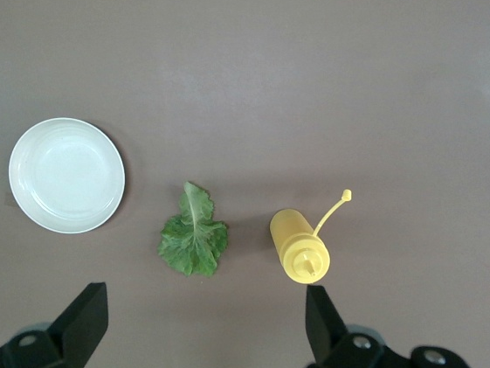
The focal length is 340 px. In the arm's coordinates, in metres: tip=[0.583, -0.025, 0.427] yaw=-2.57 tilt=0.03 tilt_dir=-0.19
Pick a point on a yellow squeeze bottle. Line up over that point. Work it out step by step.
Yellow squeeze bottle: at (299, 254)
Where the gripper would land: (229, 180)
Gap right in the image ≈ 0.092 m
Gap up in the image ≈ -0.076 m
Image right, in the arm's axes = (cos(yaw), sin(yaw)) = (cos(-2.57), sin(-2.57)) = (-0.841, -0.541)
Image up, in the arm's axes = (-sin(yaw), cos(yaw)) = (0.541, -0.841)
Move = gap right × image right + gap up × image up = 0.092 × (-0.841, -0.541) + (-0.076) × (0.541, -0.841) = (-0.118, 0.014) m
Target = tip + move = (0.583, -0.025) + (-0.118, 0.014) = (0.465, -0.011) m
Length of the move = √((-0.118)² + 0.014²) = 0.119 m
Lined up before the move (within 0.02 m)? 0.119 ≥ 0.02, so no
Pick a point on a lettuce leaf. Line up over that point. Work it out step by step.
Lettuce leaf: at (193, 244)
Where the gripper would land: (229, 180)
Gap right in the image ≈ -0.064 m
Gap up in the image ≈ -0.109 m
Image right, in the arm's axes = (cos(yaw), sin(yaw)) = (cos(-2.57), sin(-2.57)) = (-0.841, -0.541)
Image up, in the arm's axes = (-sin(yaw), cos(yaw)) = (0.541, -0.841)
Move = gap right × image right + gap up × image up = -0.064 × (-0.841, -0.541) + (-0.109) × (0.541, -0.841) = (-0.005, 0.126) m
Target = tip + move = (0.583, -0.025) + (-0.005, 0.126) = (0.578, 0.101) m
Length of the move = √((-0.005)² + 0.126²) = 0.126 m
Lined up before the move (within 0.02 m)? 0.126 ≥ 0.02, so no
